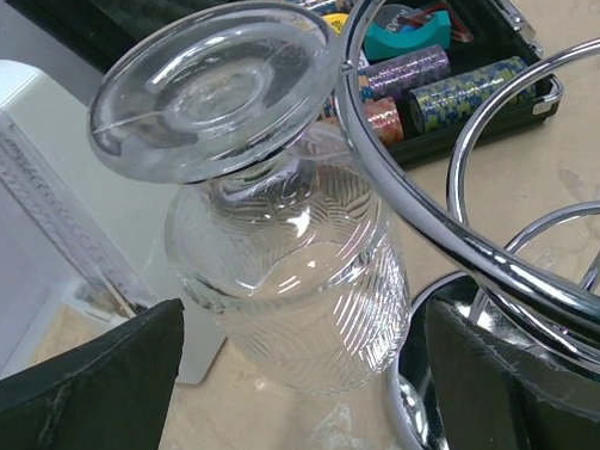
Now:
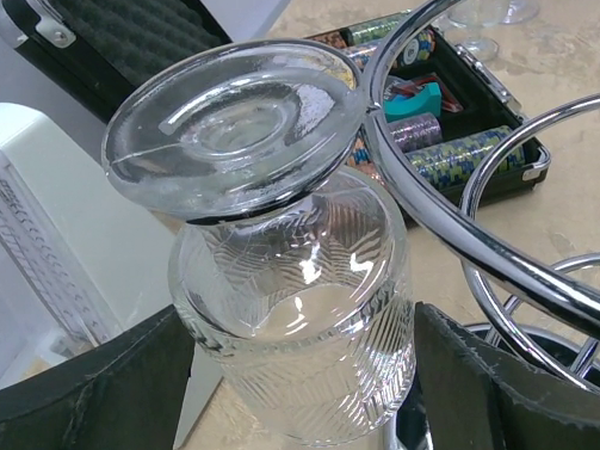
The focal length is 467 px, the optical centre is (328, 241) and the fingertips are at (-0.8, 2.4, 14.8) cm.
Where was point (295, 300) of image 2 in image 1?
[291, 257]
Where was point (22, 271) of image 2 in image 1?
[37, 225]
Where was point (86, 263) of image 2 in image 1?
[97, 215]
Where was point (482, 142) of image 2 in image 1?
[491, 75]
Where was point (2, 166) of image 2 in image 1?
[7, 126]
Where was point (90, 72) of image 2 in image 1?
[82, 21]
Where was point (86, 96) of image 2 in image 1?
[81, 46]
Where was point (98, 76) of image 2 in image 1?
[91, 26]
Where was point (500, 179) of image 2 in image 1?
[509, 114]
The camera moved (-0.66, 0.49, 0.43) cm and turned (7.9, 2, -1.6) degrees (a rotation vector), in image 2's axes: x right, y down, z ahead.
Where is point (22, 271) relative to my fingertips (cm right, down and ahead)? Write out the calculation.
Same point in image 1: (37, 225)
Lens distortion: too large to triangulate
Depth ≈ 21.7 cm
Right of the camera ≈ -14.5 cm
Down from the camera ≈ 1.4 cm
Offset = (right, down, depth) - fingertips = (-14.5, 1.4, 21.7) - (-0.8, 2.4, 14.8) = (-13.7, -1.0, 6.9) cm
Would the fingertips close on that exact spot? no
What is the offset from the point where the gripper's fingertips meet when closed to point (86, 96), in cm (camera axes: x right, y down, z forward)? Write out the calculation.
Same point in image 1: (81, 46)
Lens distortion: small
Without the rotation = (81, 46) rotated by (-7.9, -2, 1.6) degrees = (77, 108)
Shift in y = 108 - 96 = 12 px
Pixels from centre = 108 - 241 = -133 px
Depth = (focal length * move down - pixels from centre * move ahead) / shift = (467 * 0.49 - (-133) * 0.43) / 12 = (228.83 - (-57.19)) / 12 = 286.02 / 12 = 23.8 cm
Right of the camera ≈ -12.5 cm
Down from the camera ≈ -7.5 cm
Offset = (right, down, depth) - fingertips = (-12.5, -7.5, 23.8) - (-0.8, 2.4, 14.8) = (-11.7, -9.9, 9.0) cm
Would the fingertips close on that exact spot? no
